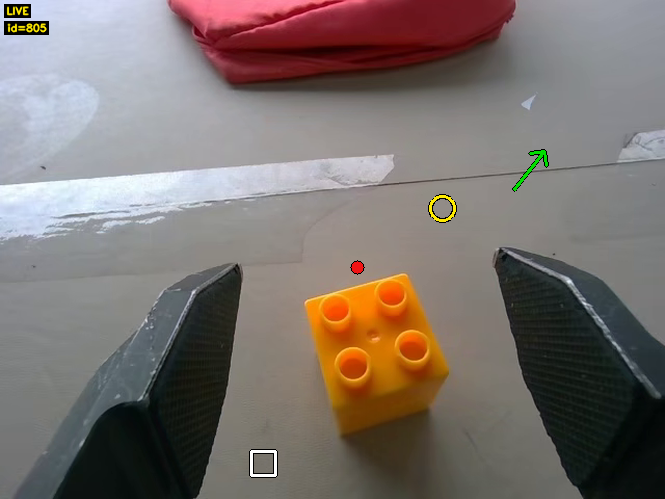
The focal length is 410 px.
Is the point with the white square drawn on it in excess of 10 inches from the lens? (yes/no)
no
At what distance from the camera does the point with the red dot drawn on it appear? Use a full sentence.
The point with the red dot drawn on it sits 6 inches from the camera.
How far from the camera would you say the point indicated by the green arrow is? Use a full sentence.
In camera coordinates, the point indicated by the green arrow has a depth of 7 inches.
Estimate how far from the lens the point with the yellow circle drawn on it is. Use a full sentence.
The point with the yellow circle drawn on it is at a depth of 7 inches.
